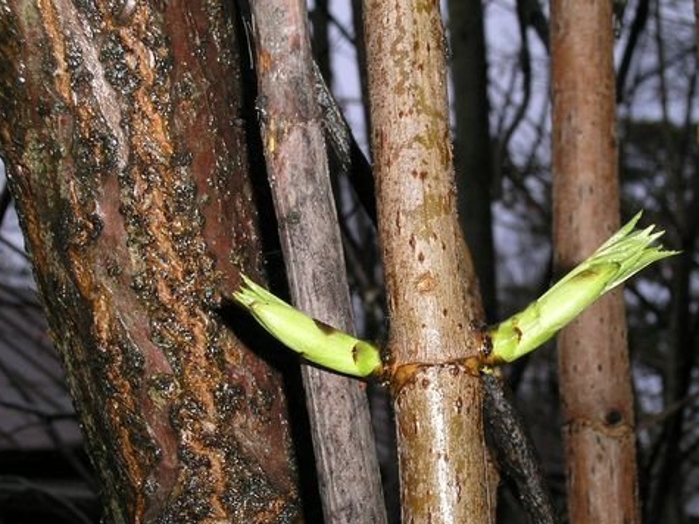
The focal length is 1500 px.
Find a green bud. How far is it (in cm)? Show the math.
Position in the image: (576, 292)
Edges: (489, 358), (661, 231)
Size in pixels = sqrt((661 - 489)**2 + (358 - 231)**2) = 214 px
True size ~ 3.8 cm
Depth = focal length * true size / size in pixels = 1500 * 3.8 / 214 = 26.6 cm
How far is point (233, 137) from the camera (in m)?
0.35
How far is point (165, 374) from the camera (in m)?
0.34
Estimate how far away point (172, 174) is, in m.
0.34
